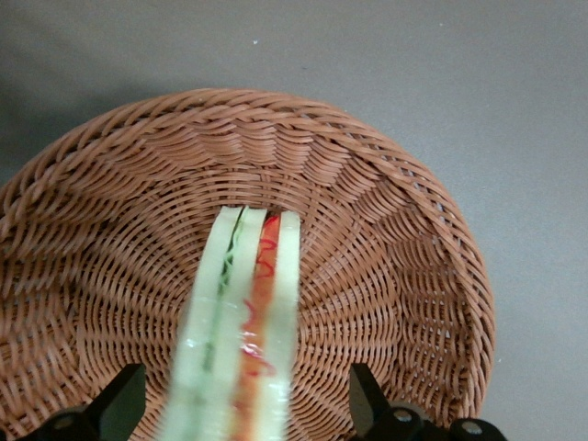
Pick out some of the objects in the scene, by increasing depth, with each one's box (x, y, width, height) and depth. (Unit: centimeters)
wrapped sandwich: [159, 208, 141, 233]; 15.8 cm
brown wicker basket: [0, 89, 494, 351]; 20.7 cm

